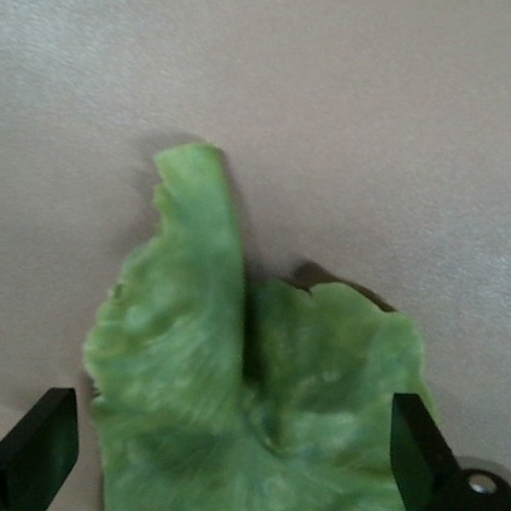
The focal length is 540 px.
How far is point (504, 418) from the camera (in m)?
0.17
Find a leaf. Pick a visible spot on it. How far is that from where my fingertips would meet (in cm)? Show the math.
Where the fingertips would meet: pixel (235, 418), depth ≈ 16.4 cm
Leaf: pixel (249, 404), depth ≈ 15.6 cm
Forward = object depth − fingertip depth = 15.6 − 16.4 = -0.8 cm
Right of the fingertips ≈ 0.5 cm
Down from the fingertips ≈ -0.7 cm
Total distance = √(forward² + right² + down²) = √((-0.8)² + 0.5² + (-0.7)²) = 1.2 cm
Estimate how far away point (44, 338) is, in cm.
15.7
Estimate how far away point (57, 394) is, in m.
0.14
